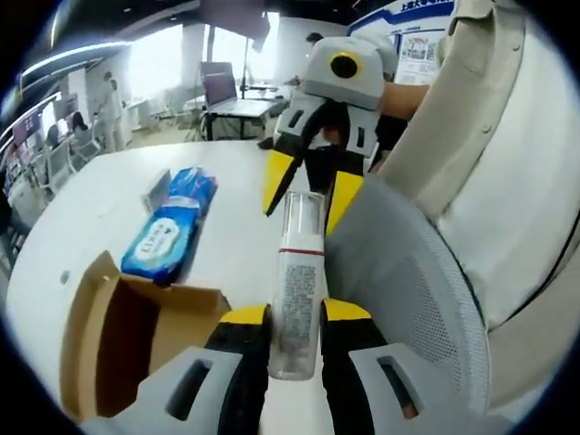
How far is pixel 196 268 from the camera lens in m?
0.304

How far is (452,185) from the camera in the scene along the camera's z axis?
175 mm

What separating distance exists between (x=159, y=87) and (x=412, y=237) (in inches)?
206.56

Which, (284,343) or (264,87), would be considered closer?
(284,343)

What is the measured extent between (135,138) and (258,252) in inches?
181.97

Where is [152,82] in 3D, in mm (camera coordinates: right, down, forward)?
(-3271, -3155, 2896)

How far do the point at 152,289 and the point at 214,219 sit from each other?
0.223 metres

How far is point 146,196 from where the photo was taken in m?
0.349

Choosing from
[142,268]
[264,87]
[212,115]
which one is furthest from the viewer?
[264,87]

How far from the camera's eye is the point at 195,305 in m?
0.220

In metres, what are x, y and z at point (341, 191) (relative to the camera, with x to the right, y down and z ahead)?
(0.036, -0.018, 0.132)

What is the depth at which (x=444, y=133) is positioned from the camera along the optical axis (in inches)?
6.90

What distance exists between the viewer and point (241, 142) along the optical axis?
2.383 ft

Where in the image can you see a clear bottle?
[298,282]

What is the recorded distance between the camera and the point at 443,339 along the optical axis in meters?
0.126

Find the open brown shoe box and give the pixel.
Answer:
(131, 338)

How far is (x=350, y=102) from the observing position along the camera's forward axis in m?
0.156

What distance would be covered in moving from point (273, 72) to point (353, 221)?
421.9 cm

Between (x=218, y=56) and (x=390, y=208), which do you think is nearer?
(x=390, y=208)
